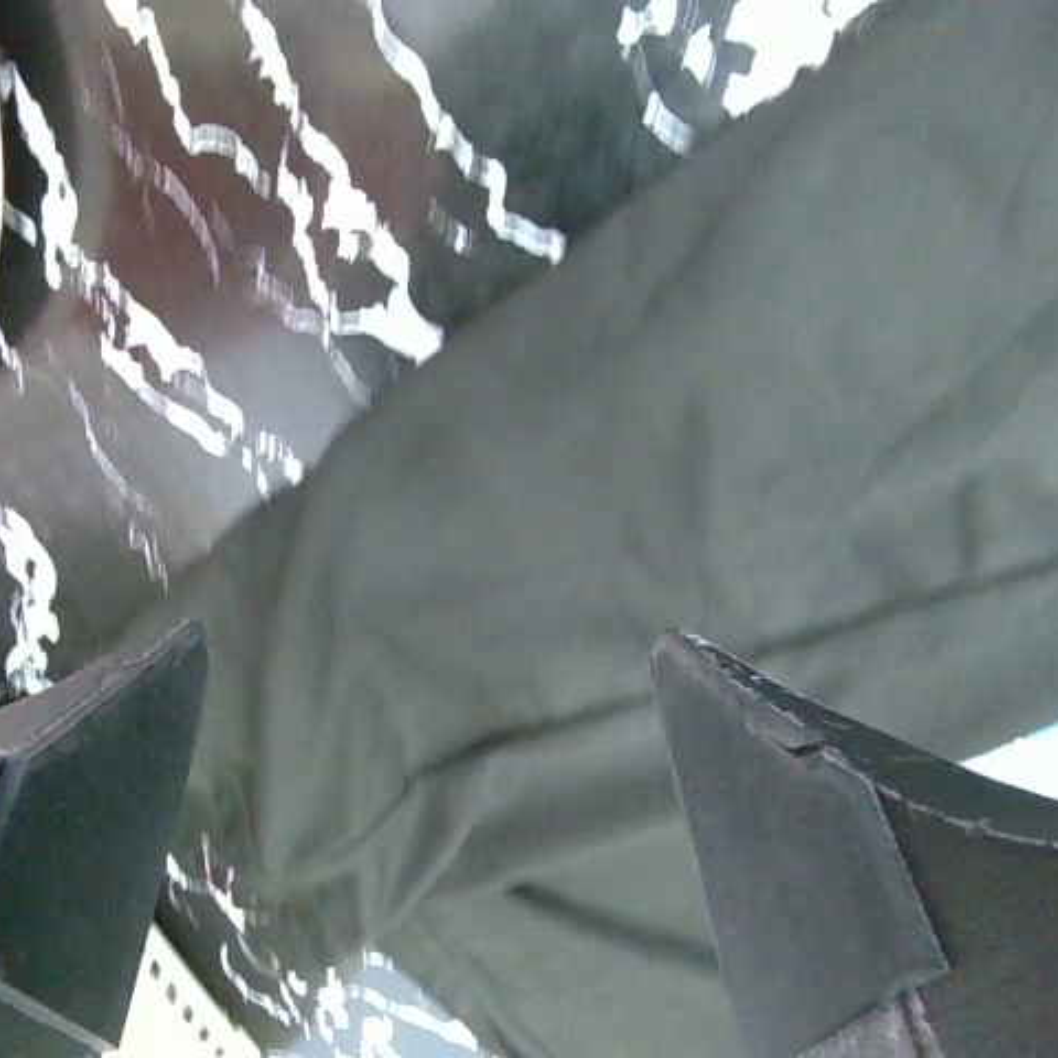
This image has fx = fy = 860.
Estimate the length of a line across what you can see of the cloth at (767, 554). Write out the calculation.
True size ≈ 15.1 cm
Edge pixels: (534, 284), (935, 750)
Apparent size = √((935 - 534)² + (750 - 284)²) = 615 px
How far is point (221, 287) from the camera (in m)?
0.218
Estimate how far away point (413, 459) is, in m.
0.222
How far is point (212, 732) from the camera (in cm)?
27.9
